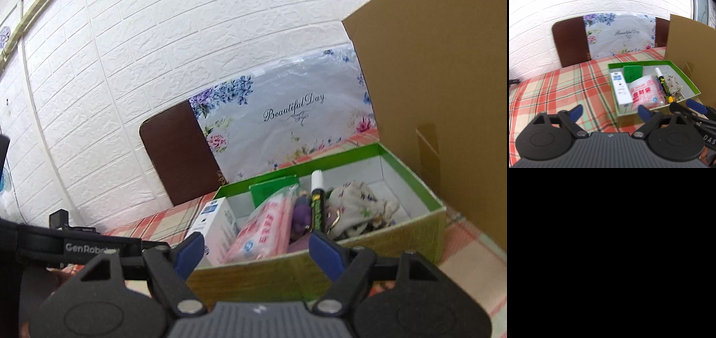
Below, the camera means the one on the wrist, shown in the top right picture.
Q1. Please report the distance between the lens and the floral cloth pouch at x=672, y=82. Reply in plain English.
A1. Measured from the camera, the floral cloth pouch at x=672, y=82 is 25.4 centimeters away.

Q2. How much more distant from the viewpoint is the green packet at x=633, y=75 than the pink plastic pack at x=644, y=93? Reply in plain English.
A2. Depth-wise, the green packet at x=633, y=75 exceeds the pink plastic pack at x=644, y=93 by 11.5 centimeters.

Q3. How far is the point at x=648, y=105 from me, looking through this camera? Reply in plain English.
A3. The depth of the point at x=648, y=105 is 20.3 centimeters.

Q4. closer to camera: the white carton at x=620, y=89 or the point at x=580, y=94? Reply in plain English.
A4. Of the white carton at x=620, y=89 and the point at x=580, y=94, the shallower in depth is the white carton at x=620, y=89.

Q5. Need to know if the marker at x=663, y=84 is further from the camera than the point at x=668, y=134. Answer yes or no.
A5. yes

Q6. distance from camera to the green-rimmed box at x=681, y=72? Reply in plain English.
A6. The green-rimmed box at x=681, y=72 lies at roughly 29.1 centimeters from the camera.

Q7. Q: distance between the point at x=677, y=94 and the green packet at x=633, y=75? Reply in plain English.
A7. From the point at x=677, y=94 to the green packet at x=633, y=75 it is 17.4 centimeters.

